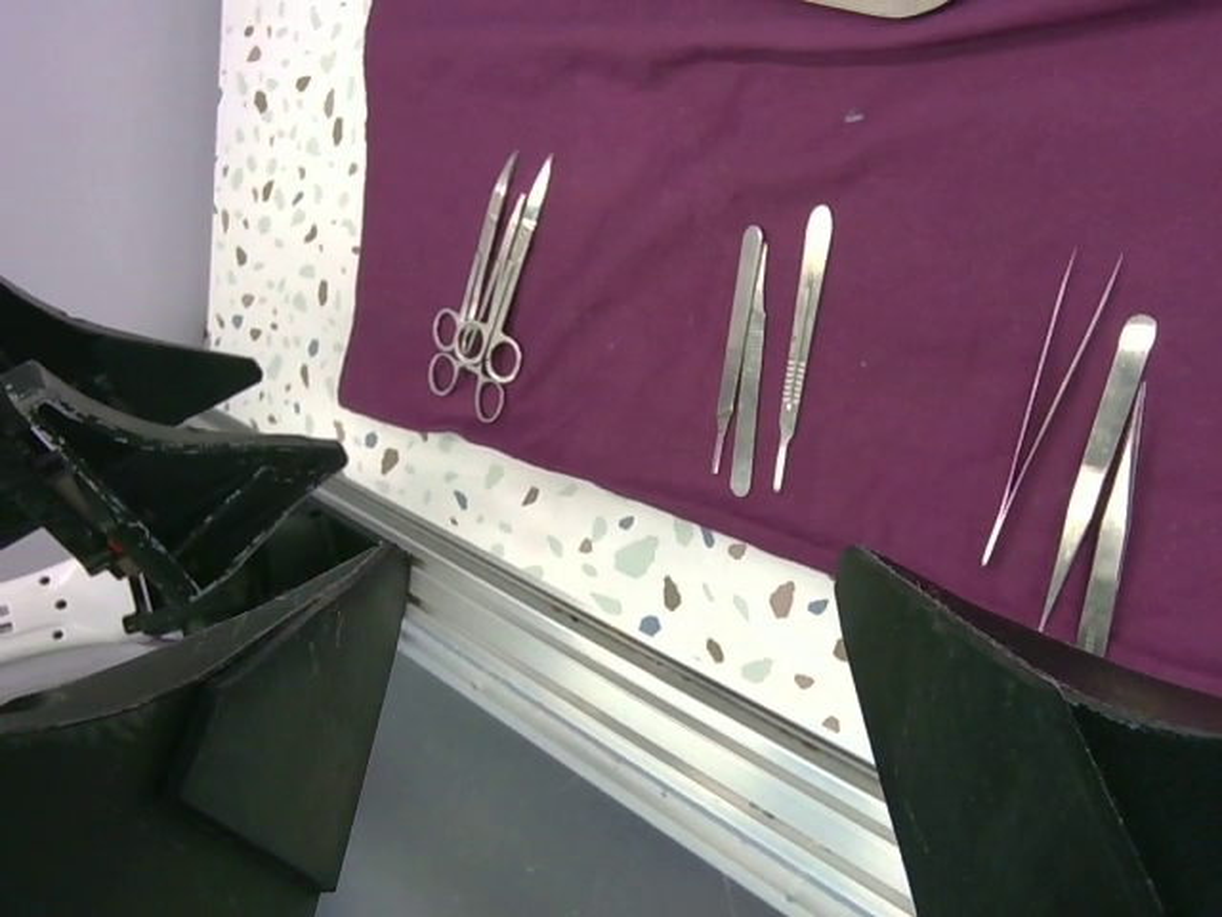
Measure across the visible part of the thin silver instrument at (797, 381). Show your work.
Real span ~ 13.3 cm
Endpoints: (782, 486), (823, 205)
Span in the image = sqrt((823 - 782)**2 + (486 - 205)**2) = 284 px
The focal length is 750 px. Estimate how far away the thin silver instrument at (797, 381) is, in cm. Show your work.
Distance from the camera = focal length * real span / span in the image = 750 * 13.3 / 284 = 35.1 cm
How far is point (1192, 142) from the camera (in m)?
0.265
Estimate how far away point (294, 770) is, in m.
0.099
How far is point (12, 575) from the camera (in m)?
0.696
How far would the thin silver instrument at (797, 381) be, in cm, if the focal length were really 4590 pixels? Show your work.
Distance from the camera = focal length * real span / span in the image = 4590 * 13.3 / 284 = 215.0 cm
